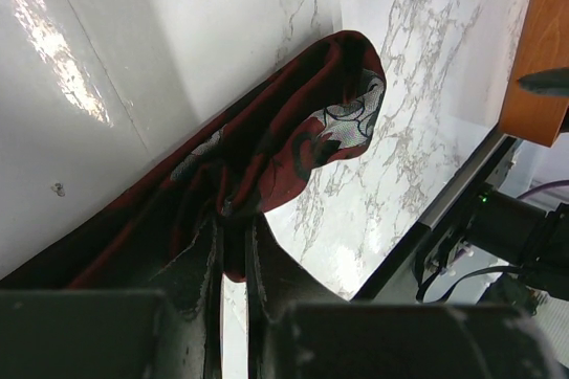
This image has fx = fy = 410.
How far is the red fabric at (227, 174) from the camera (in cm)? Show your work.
Actual size ≈ 3.3 cm
Endpoints: (196, 133), (255, 212)
Size in pixels = √((255 - 196)² + (212 - 133)²) = 99 px
Depth = focal length × actual size / size in pixels = 410 × 3.3 / 99 = 13.7 cm
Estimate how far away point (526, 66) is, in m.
0.36
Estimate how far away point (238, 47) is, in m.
0.14
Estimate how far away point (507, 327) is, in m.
0.03
